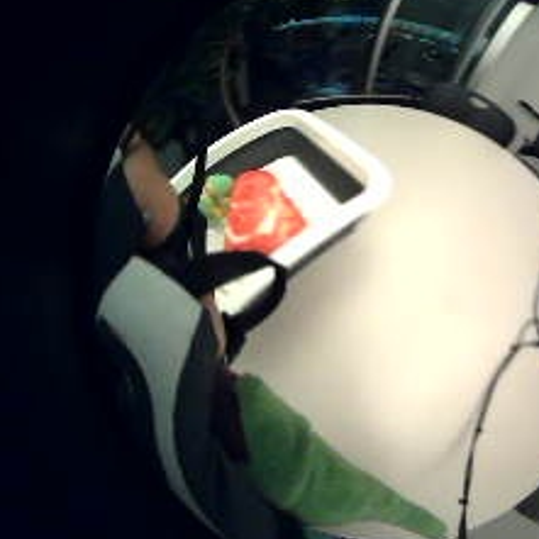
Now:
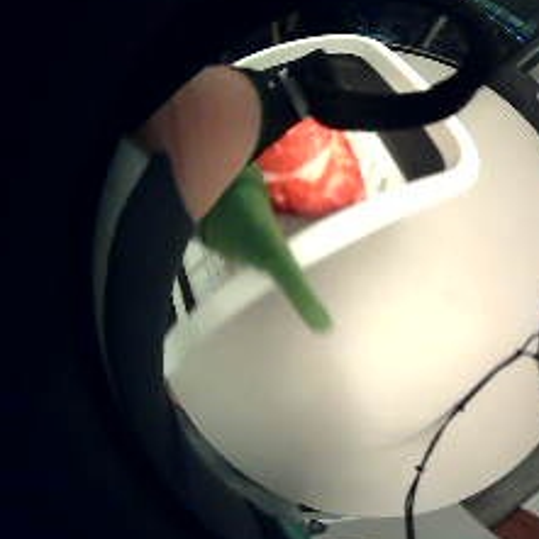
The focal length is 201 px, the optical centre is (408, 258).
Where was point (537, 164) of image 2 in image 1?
[487, 163]
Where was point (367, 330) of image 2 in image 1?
[340, 348]
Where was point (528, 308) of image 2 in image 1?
[509, 298]
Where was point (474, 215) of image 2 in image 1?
[424, 228]
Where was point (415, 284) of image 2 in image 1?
[377, 300]
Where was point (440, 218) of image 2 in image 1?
[390, 239]
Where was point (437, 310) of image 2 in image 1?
[405, 320]
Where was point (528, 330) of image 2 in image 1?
[517, 319]
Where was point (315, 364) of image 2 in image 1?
[302, 384]
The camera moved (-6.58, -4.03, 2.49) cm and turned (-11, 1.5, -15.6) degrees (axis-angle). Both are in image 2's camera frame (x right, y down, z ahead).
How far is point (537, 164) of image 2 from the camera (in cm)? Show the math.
Match in image 1: (487, 163)
Lens distortion: too large to triangulate
Depth ≈ 46.0 cm
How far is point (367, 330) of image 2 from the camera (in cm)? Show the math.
Match in image 1: (340, 348)
Lens distortion: too large to triangulate
Depth ≈ 21.4 cm
